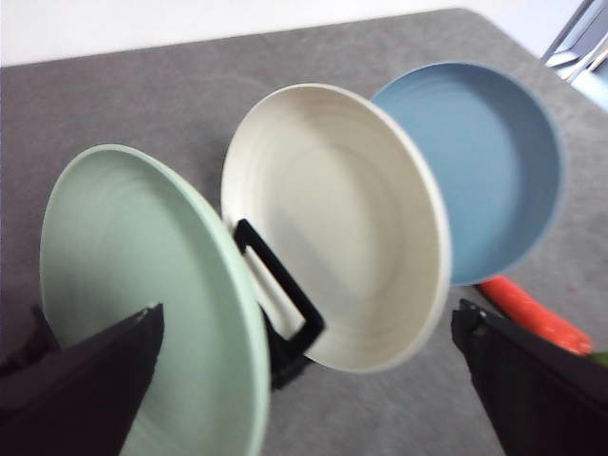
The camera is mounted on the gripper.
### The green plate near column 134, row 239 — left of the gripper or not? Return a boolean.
true

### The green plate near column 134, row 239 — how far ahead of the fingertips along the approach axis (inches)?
5.2 in

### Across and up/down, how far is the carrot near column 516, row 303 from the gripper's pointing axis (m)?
right 0.209 m, down 0.154 m

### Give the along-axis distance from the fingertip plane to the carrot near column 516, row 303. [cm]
27.2 cm

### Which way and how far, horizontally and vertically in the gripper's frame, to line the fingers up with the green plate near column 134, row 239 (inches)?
left 4.3 in, down 1.1 in

